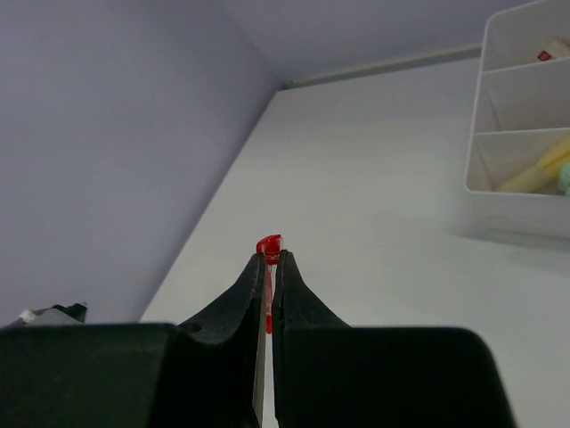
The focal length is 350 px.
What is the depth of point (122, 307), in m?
0.667
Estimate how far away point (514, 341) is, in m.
0.289
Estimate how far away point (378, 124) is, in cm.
53.4
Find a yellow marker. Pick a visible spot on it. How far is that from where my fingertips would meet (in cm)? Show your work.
Where the fingertips would meet: at (274, 262), depth ≈ 14.9 cm
Yellow marker: at (543, 174), depth ≈ 28.5 cm
Forward = object depth - fingertip depth = 28.5 - 14.9 = 13.6 cm
Right of the fingertips ≈ 21.6 cm
Down from the fingertips ≈ -5.4 cm
Total distance = sqrt(forward^2 + right^2 + down^2) = sqrt(13.6^2 + 21.6^2 + (-5.4)^2) = 26.1 cm
